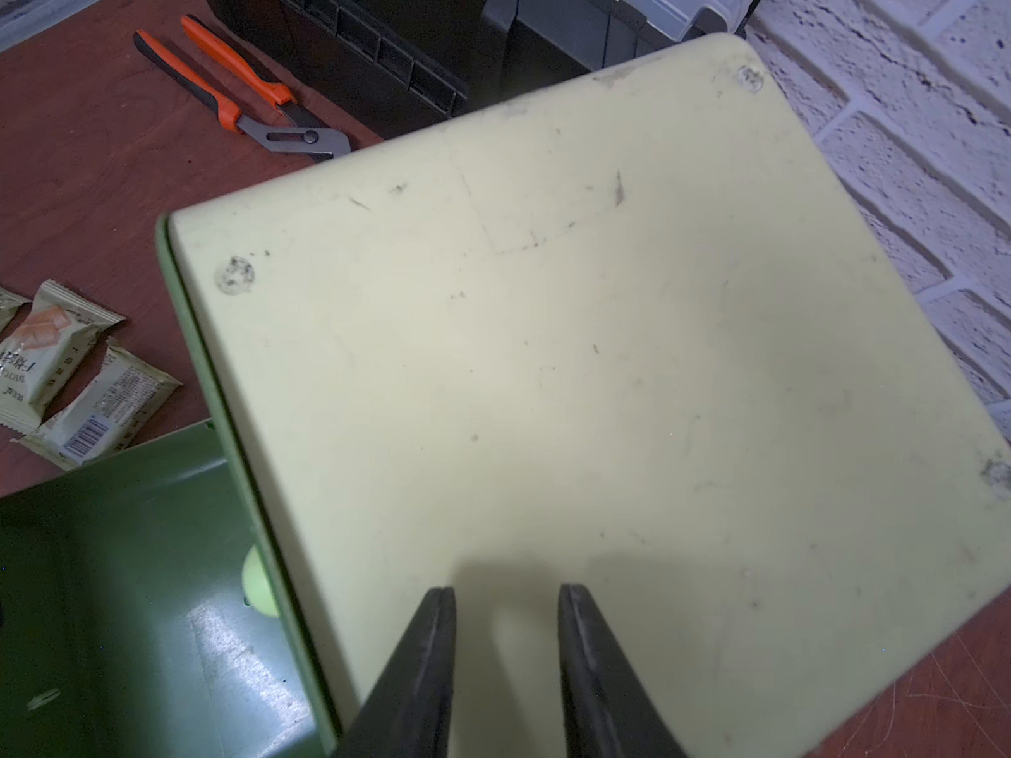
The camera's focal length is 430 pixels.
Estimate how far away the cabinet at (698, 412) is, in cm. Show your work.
True span ~ 20.1 cm
Edges: (265, 561), (935, 331)
Span in pixels = sqrt((935 - 265)**2 + (561 - 331)**2) = 708 px
Depth = focal length * true span / span in pixels = 430 * 20.1 / 708 = 12.2 cm
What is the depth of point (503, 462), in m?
0.11
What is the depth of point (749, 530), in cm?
11.3
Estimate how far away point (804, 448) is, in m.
0.12
